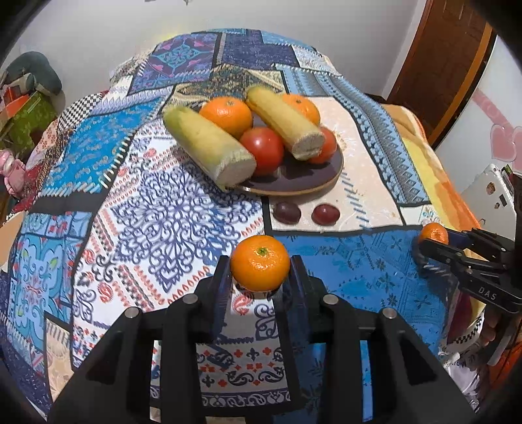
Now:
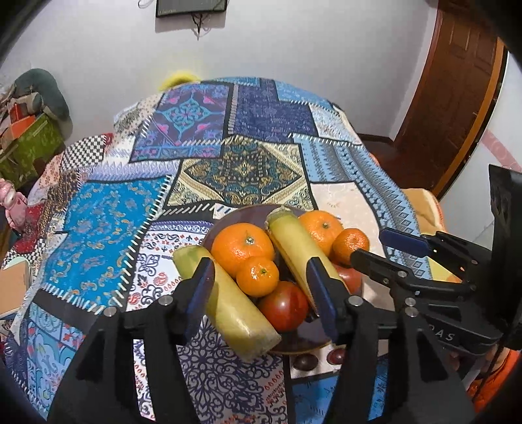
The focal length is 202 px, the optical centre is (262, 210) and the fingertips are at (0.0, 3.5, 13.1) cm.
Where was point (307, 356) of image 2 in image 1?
[288, 203]
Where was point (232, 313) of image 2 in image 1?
[208, 133]
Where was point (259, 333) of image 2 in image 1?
[232, 144]
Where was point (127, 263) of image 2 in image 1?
[121, 149]
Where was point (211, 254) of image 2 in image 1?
[197, 113]
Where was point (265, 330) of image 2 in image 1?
[238, 145]
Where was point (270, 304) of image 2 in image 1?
[246, 138]
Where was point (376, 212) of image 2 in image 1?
[353, 114]
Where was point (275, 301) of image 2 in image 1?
[251, 137]
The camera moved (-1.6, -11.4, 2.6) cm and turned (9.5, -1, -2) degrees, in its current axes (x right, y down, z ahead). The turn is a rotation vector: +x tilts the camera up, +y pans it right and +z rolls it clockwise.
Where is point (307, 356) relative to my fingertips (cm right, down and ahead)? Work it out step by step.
Same point in image 1: (288, 203)
Lens distortion: too large to triangulate
Estimated depth ≈ 14.9 cm
Right of the camera ≈ 4.3 cm
Down from the camera ≈ 13.8 cm
From the fingertips = (right, down, depth) − fingertips = (4.3, 13.8, 14.9) − (0.0, 3.5, 13.1) = (4.3, 10.3, 1.8) cm
If I closed now, would that point be between the fingertips? no
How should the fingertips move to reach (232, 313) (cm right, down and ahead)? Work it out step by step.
Same point in image 1: (208, 133)
Lens distortion: too large to triangulate
Estimated depth ≈ 13.5 cm
Right of the camera ≈ -2.2 cm
Down from the camera ≈ 7.7 cm
From the fingertips = (right, down, depth) − fingertips = (-2.2, 7.7, 13.5) − (0.0, 3.5, 13.1) = (-2.2, 4.2, 0.4) cm
If I closed now, would that point be between the fingertips? no
